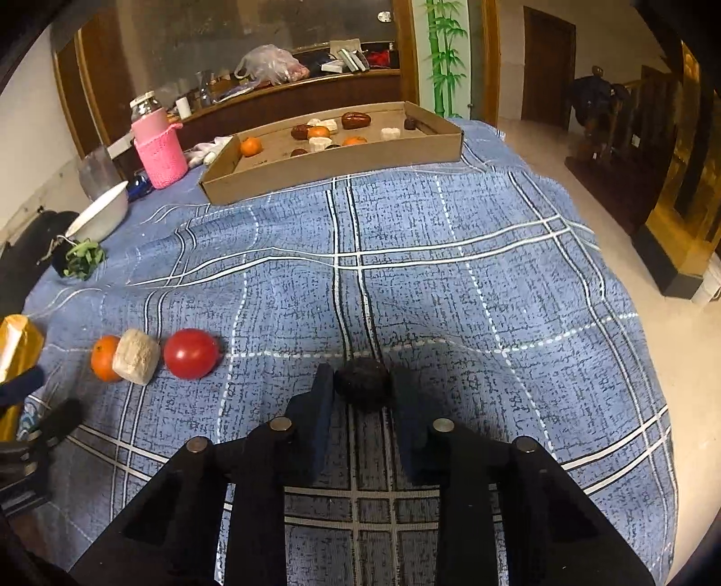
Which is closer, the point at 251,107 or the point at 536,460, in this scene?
the point at 536,460

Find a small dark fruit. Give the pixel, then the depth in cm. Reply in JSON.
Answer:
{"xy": [363, 389], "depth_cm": 11.1}

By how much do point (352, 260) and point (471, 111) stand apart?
91.4cm

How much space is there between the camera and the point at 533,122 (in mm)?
2852

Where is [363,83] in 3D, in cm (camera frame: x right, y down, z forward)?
(1.5, -59.8, 59.0)

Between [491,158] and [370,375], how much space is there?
0.991 ft

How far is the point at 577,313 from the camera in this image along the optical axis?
0.409ft

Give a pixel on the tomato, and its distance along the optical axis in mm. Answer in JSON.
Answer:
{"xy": [190, 353], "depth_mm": 126}

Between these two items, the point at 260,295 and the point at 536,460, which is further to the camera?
the point at 260,295

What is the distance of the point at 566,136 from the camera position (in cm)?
255.6

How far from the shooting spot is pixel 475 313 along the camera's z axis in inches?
5.80

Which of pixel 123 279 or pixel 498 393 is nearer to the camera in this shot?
pixel 498 393

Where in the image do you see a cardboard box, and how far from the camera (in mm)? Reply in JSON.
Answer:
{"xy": [343, 156], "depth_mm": 258}

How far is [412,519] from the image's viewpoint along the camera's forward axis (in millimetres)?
85

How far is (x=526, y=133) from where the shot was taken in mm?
2511

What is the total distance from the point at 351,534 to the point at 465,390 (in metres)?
0.081

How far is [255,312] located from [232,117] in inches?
31.21

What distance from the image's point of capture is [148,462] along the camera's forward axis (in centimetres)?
10.4

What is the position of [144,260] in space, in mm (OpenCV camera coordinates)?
(-227, -43, 228)

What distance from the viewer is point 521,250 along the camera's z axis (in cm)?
16.1
